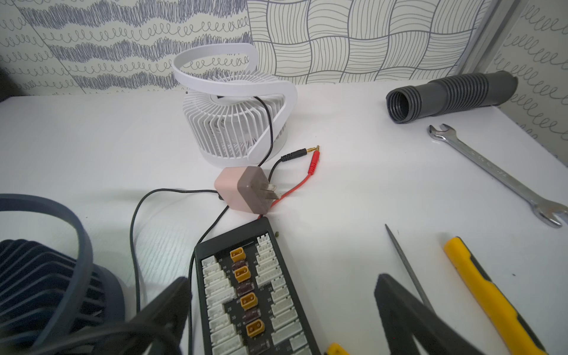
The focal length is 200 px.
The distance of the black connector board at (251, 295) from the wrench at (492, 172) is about 0.284 meters.
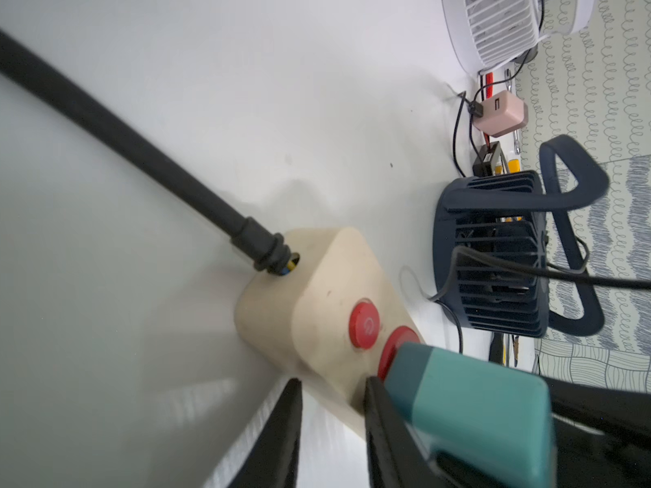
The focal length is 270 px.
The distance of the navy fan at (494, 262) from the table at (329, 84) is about 0.156 meters.
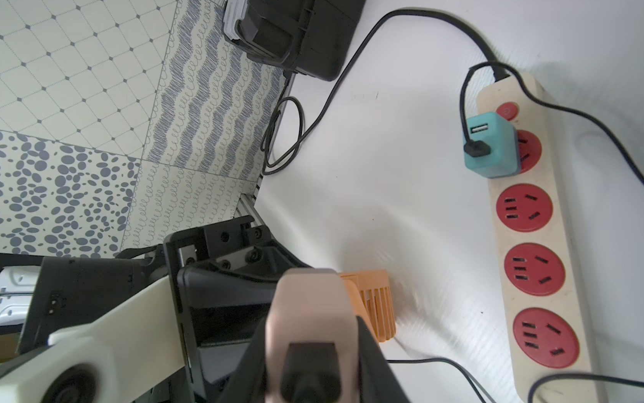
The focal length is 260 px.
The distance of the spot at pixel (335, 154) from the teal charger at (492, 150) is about 0.279 meters.
